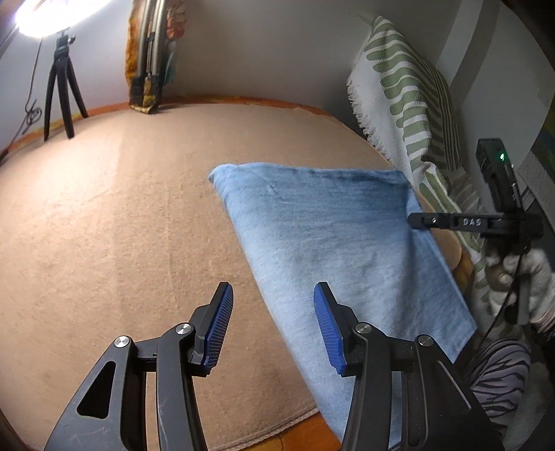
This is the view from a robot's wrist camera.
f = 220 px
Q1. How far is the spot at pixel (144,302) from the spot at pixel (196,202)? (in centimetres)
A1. 10.5 cm

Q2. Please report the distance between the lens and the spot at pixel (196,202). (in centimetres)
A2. 19.2 cm

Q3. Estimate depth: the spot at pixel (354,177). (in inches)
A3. 10.4 in

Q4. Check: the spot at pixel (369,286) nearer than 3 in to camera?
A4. no

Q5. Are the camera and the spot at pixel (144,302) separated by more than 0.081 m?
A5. yes

